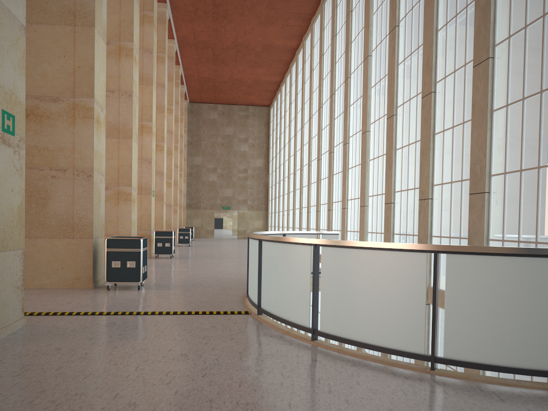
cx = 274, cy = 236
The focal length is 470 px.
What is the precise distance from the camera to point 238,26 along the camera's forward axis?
121 ft

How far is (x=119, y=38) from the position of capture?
66.6 feet

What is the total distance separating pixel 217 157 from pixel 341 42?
35.5 meters

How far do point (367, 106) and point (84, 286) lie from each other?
1492 cm

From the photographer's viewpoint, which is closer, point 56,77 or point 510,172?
point 510,172

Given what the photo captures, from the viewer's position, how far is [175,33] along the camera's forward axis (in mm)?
38292

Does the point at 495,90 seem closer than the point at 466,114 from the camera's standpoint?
Yes

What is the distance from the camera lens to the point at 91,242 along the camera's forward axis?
46.0ft

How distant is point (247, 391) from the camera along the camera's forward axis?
5669mm

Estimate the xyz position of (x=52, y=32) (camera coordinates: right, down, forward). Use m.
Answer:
(-6.44, -5.91, 13.74)

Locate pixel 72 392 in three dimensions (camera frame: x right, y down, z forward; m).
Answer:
(-2.36, 1.82, 5.54)

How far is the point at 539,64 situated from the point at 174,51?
3485cm

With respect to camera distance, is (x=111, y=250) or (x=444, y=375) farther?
(x=111, y=250)

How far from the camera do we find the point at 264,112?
6163 cm

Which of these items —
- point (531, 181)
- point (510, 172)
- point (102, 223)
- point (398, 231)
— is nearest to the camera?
point (531, 181)

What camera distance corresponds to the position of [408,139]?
17788 millimetres

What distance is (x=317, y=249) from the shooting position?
8096mm

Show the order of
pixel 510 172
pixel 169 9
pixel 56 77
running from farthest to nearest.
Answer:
pixel 169 9 → pixel 56 77 → pixel 510 172

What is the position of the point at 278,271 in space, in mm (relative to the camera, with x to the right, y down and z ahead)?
(78, 685, 9255)

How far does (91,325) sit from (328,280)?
4.70 m

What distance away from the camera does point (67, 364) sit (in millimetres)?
6613

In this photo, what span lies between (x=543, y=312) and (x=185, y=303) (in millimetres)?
8027

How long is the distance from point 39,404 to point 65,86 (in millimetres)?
11248
